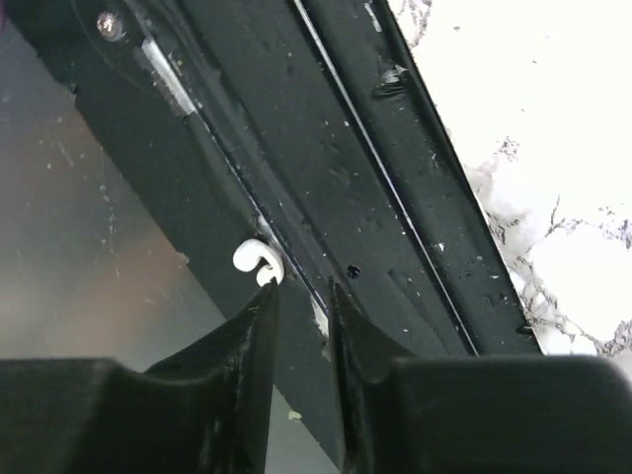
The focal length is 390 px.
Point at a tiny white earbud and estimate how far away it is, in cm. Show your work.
Pixel: (249, 254)
Edge pixels: (239, 247), (282, 279)
Span in pixels = √((282 - 239)² + (279 - 247)²) = 54 px
Actual span ≈ 2.8 cm
Depth = focal length · actual span / span in pixels = 390 · 2.8 / 54 = 20.2 cm
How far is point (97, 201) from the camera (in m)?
0.223
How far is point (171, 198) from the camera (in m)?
0.207
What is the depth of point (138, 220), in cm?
22.0
